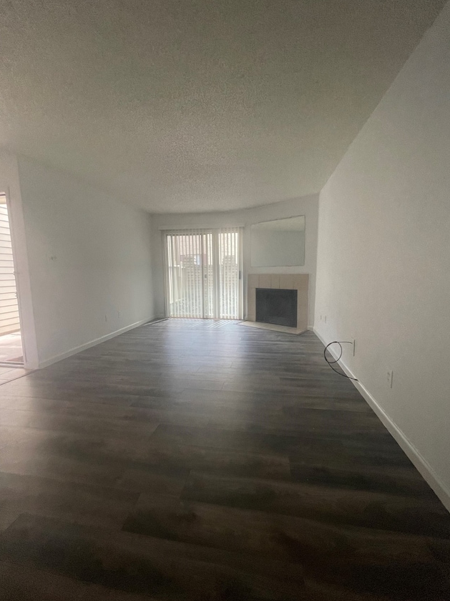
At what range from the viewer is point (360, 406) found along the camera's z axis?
6.47ft

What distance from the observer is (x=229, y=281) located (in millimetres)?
5459

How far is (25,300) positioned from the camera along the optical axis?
9.25 feet

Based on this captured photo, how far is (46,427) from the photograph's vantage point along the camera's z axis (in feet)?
5.89

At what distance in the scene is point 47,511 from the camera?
1153 millimetres

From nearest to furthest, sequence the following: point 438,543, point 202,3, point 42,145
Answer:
point 438,543
point 202,3
point 42,145

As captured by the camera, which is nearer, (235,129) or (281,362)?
(235,129)

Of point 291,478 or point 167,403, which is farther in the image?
point 167,403

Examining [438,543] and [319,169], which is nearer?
[438,543]

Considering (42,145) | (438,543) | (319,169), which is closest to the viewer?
(438,543)

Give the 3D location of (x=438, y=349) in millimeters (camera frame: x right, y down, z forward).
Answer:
(1102, 252, 1212)

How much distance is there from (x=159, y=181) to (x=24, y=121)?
164 centimetres

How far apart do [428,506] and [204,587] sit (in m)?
1.10

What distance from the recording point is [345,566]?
912 millimetres

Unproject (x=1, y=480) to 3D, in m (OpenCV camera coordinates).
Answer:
(-1.28, 1.02, 1.34)

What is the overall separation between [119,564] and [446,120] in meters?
2.48

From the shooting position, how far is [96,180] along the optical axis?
136 inches

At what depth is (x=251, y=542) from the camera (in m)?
1.00

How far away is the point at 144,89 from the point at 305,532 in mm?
2792

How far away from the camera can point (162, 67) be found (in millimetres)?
1516

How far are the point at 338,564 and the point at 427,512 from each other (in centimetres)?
55

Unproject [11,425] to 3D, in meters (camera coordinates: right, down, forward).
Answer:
(-1.65, 0.97, 1.81)

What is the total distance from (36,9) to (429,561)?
306 centimetres
